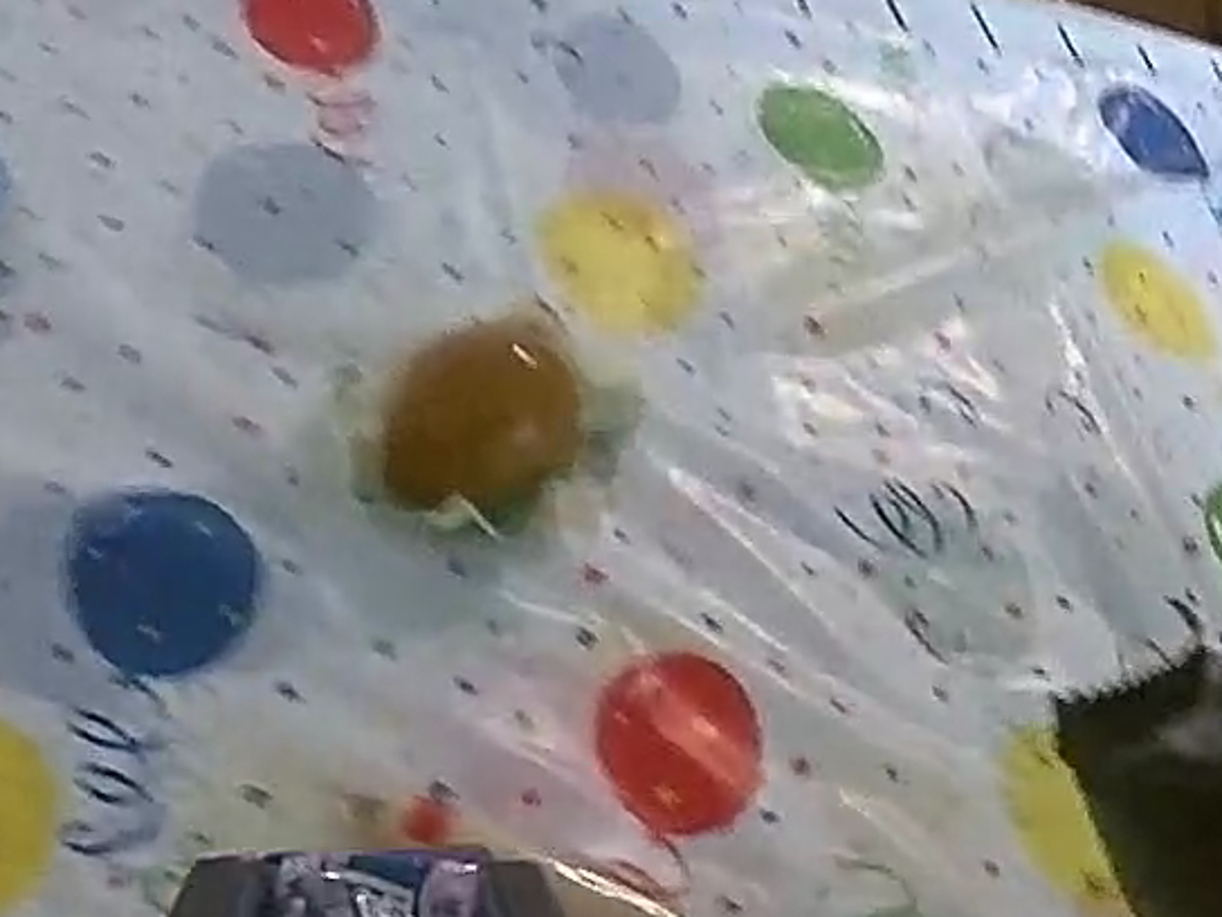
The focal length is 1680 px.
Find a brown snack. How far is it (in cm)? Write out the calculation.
Pixel: (479, 412)
Opposite edges: (391, 395), (586, 427)
Size in pixels = √((586 - 391)² + (427 - 395)²) = 198 px
Real size ≈ 4.2 cm
Depth = focal length · real size / size in pixels = 1680 · 4.2 / 198 = 35.6 cm
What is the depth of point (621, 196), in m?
0.438
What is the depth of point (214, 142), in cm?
41.7
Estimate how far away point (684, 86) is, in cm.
47.7
